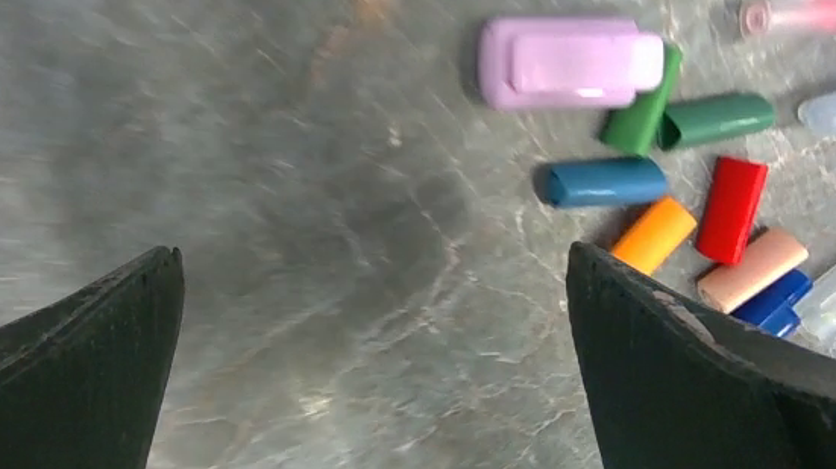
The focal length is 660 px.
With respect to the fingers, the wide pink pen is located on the right.
